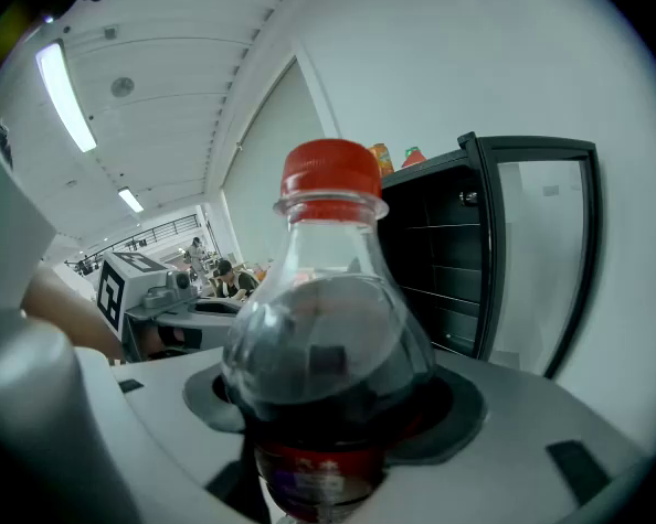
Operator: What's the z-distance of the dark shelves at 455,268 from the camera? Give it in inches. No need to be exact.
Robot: The camera is 24in from the dark shelves at 455,268.
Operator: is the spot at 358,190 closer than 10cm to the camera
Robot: Yes.
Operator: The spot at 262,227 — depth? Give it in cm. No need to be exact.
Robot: Depth: 239cm.
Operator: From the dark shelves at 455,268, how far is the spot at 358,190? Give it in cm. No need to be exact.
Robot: About 75cm.
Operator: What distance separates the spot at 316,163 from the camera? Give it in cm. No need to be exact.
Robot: That's 8cm.
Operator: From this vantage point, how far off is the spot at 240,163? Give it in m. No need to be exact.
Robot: Approximately 2.28m.
